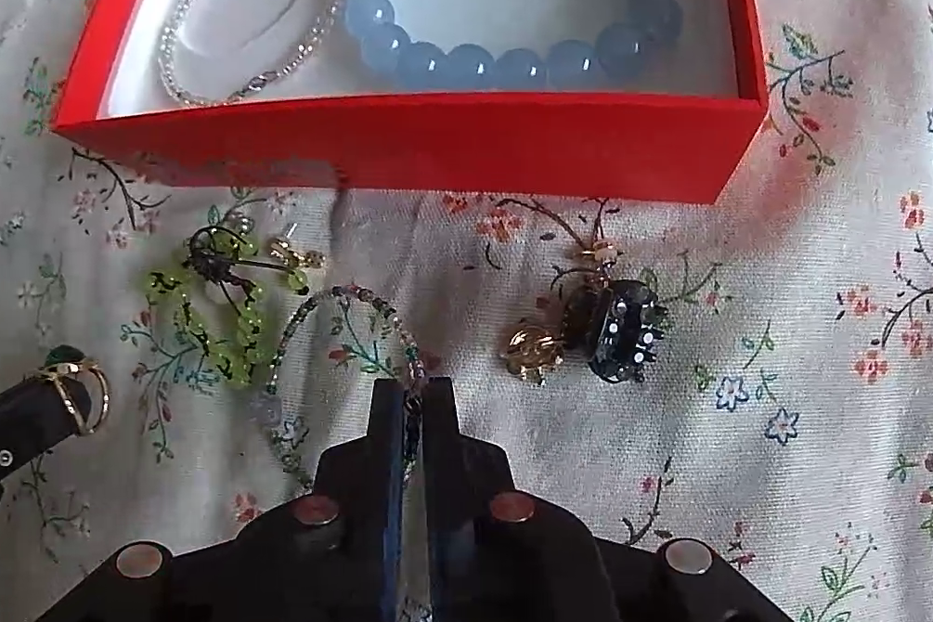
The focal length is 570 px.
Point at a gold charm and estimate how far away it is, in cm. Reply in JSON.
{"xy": [532, 351], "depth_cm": 13.9}
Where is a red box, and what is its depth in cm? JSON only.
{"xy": [625, 145], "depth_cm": 10.8}
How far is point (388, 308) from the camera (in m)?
0.159
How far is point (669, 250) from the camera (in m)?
0.134
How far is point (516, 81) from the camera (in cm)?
11.4
